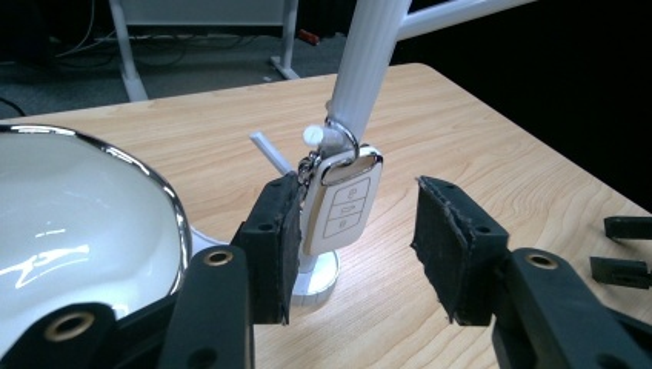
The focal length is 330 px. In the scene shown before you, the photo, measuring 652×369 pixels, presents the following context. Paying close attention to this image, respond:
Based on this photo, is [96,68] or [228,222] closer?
[228,222]

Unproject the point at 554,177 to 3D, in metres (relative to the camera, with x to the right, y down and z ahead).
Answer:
(0.294, -0.009, 0.428)

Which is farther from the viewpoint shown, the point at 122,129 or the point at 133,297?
the point at 122,129

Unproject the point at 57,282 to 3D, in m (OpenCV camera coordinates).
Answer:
(-0.157, 0.057, 0.193)

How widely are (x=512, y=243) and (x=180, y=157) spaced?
0.336 m

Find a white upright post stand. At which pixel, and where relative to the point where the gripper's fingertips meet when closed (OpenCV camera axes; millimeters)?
(368, 69), offset (7, -54, 21)

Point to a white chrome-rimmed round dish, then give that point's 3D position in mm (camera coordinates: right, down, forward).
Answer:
(69,223), at (-149, 23, 192)

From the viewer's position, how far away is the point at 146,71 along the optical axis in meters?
1.547

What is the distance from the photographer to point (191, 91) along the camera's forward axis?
150.5 centimetres

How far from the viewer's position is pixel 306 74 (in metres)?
1.869

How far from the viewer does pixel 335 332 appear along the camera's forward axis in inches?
9.19

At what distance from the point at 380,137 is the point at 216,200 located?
0.216 m

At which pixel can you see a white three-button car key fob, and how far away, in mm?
(343, 206), 172 mm

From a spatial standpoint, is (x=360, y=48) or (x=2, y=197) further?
(x=2, y=197)

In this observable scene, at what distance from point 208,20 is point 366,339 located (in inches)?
62.76

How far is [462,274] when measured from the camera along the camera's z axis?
75mm

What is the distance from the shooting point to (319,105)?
43.7 centimetres

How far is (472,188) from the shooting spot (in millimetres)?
379

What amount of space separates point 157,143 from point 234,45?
1.795 metres

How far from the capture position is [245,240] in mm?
71
